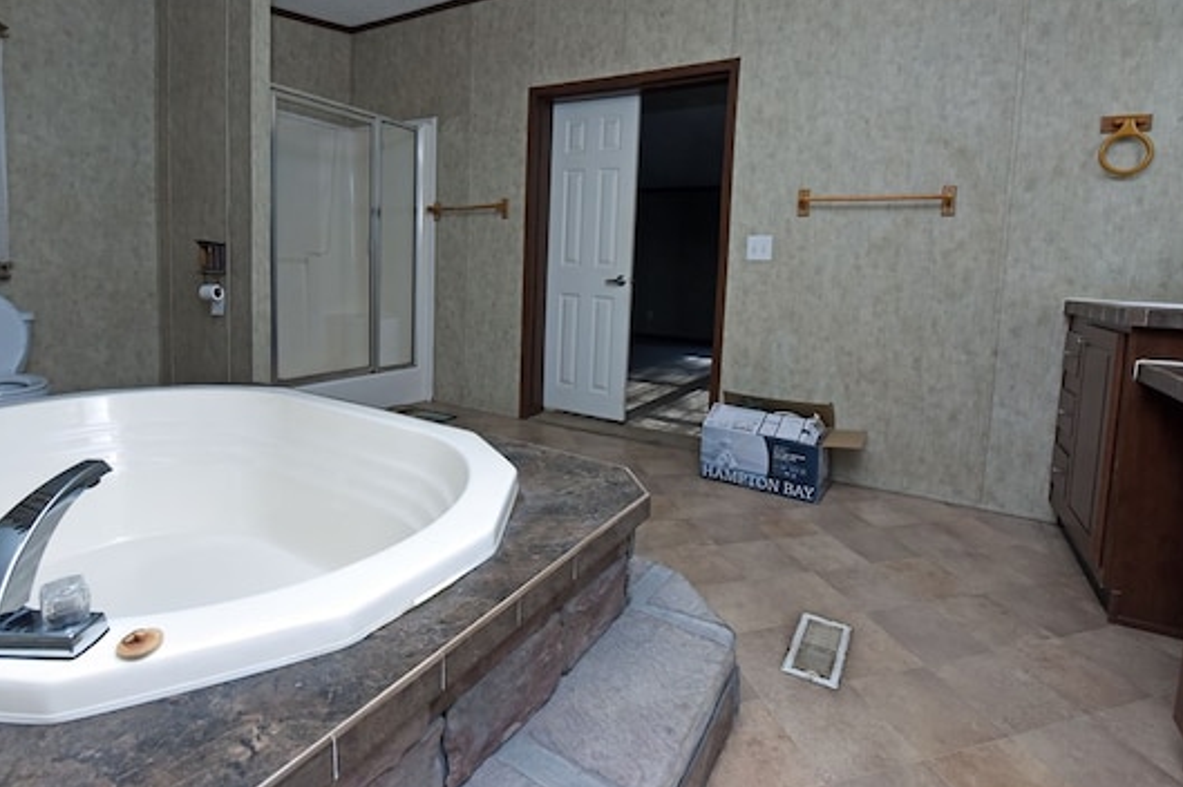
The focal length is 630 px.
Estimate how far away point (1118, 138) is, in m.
2.20
